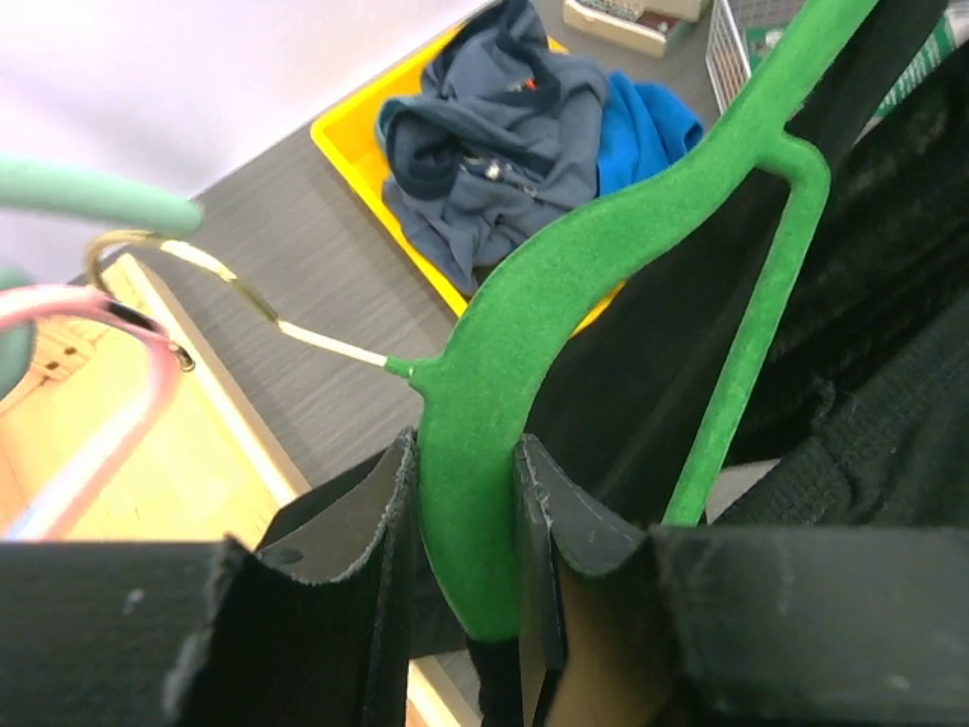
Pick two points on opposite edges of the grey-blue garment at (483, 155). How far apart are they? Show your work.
True size ≈ 20.2 cm
Opposite edges: (405, 233), (583, 58)
Size in pixels = √((583 - 405)² + (233 - 58)²) = 250 px
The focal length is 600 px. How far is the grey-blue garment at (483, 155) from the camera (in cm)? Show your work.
Distance from the camera = focal length × true size / size in pixels = 600 × 20.2 / 250 = 48.5 cm
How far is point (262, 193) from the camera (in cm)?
67.0
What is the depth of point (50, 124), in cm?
56.2
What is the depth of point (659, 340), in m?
0.161
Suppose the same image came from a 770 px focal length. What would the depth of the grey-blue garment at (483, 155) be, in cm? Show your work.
Distance from the camera = focal length × true size / size in pixels = 770 × 20.2 / 250 = 62.2 cm
